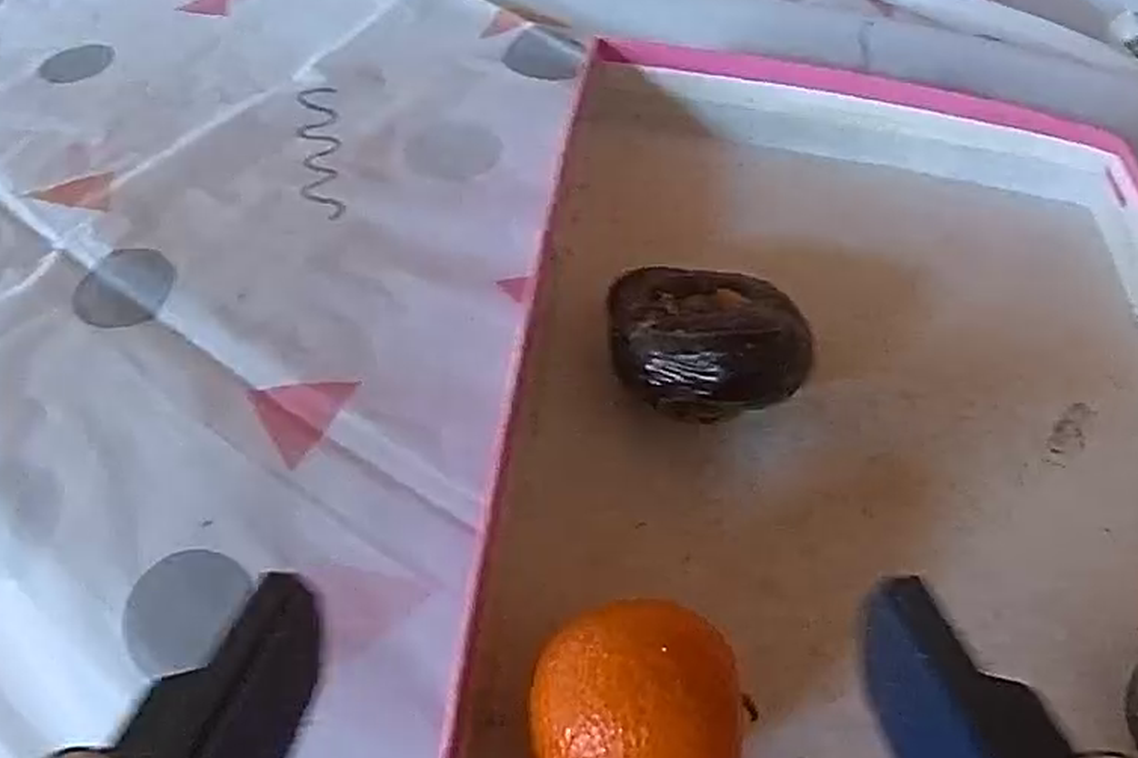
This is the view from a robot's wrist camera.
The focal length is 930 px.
width of the dark wrinkled fruit near <701, 345> = 0.044 metres.
the dark wrinkled fruit near <701, 345> distance from viewpoint = 0.194 metres.
